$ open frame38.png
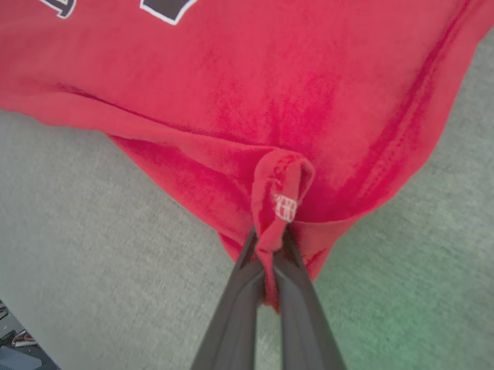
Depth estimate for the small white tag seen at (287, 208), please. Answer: 83 mm.
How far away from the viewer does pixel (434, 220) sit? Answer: 96 mm.
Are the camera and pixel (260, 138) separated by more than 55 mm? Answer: Yes.
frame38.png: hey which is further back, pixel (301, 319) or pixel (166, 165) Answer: Pixel (166, 165).
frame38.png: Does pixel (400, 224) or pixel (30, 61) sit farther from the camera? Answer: Pixel (30, 61).
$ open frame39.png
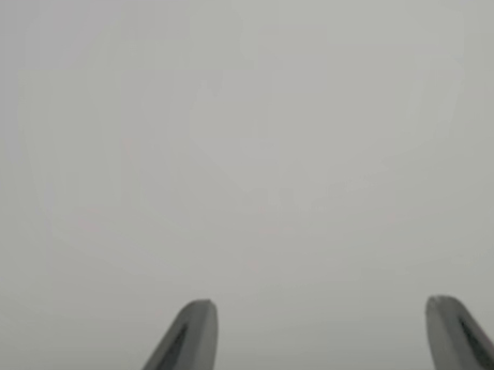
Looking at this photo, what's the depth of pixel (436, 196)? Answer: 571 mm.
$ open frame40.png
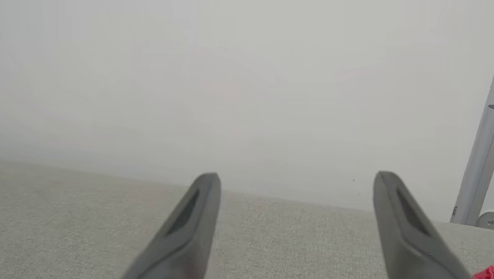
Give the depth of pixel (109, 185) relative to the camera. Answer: 475 mm.
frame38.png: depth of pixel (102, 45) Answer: 142 mm.
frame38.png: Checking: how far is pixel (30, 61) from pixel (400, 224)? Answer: 223 mm.
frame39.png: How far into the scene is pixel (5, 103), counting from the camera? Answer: 541 mm.
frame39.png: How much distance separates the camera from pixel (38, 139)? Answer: 550 mm.
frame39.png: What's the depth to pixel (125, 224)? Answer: 574 mm.
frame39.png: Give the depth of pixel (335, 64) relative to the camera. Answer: 533 mm.
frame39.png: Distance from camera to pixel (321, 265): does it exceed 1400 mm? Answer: No.
